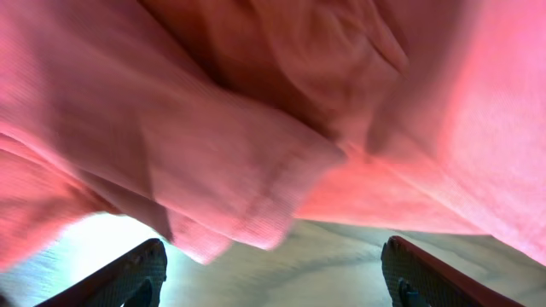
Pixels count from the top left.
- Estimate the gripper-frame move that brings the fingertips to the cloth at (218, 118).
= 17mm left, then 44mm up, then 12mm forward
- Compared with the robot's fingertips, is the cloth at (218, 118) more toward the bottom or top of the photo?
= Top
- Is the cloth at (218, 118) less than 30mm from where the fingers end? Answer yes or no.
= No
